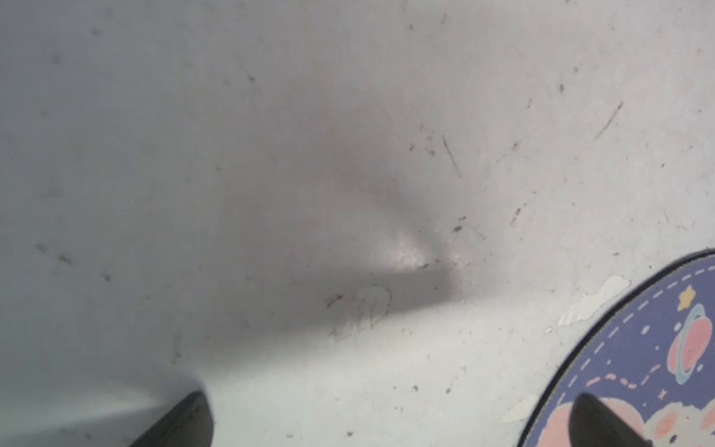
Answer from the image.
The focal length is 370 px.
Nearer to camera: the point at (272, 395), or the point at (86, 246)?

The point at (86, 246).

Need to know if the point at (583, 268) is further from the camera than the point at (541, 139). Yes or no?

Yes.

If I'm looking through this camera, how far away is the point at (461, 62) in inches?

3.5 inches.

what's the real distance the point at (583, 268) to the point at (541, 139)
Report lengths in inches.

2.0 inches.

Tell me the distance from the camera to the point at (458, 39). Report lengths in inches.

3.4 inches.

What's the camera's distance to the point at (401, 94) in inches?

3.5 inches.

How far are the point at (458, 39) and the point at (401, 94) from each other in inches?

0.7 inches.

